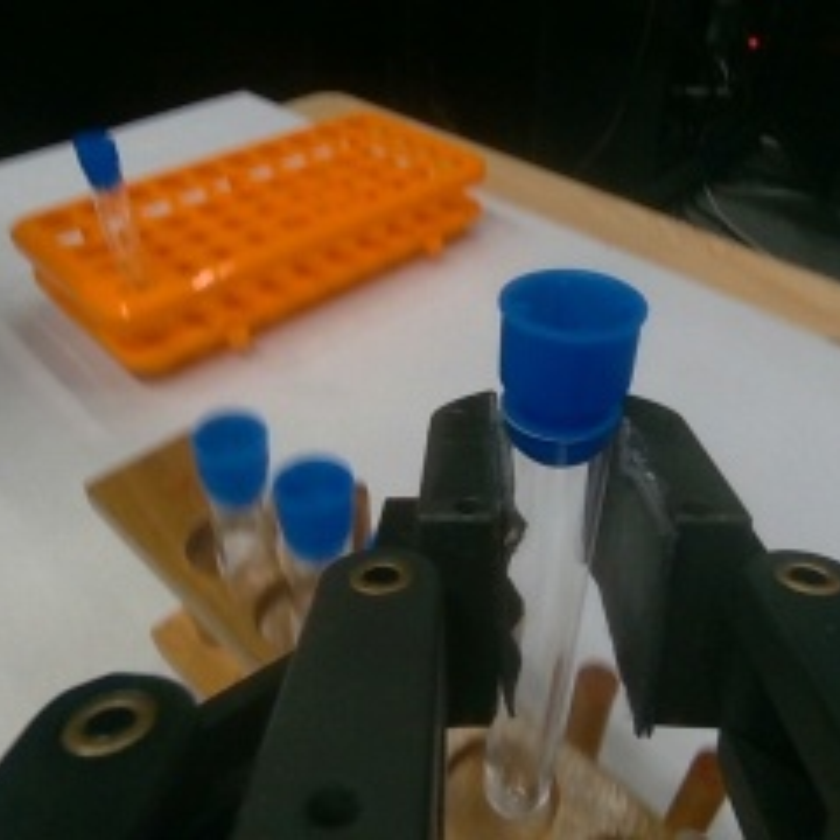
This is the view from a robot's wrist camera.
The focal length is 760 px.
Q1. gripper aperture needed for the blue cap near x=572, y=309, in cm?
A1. I'd put it at 1.2 centimetres.

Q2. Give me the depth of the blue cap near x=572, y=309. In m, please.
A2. Approximately 0.072 metres.

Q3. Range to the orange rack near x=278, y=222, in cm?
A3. Close to 40.0 centimetres.

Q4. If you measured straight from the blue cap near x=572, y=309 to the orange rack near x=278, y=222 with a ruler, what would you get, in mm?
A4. About 358 millimetres apart.

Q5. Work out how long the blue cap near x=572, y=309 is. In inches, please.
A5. Somewhere around 0.7 inches.

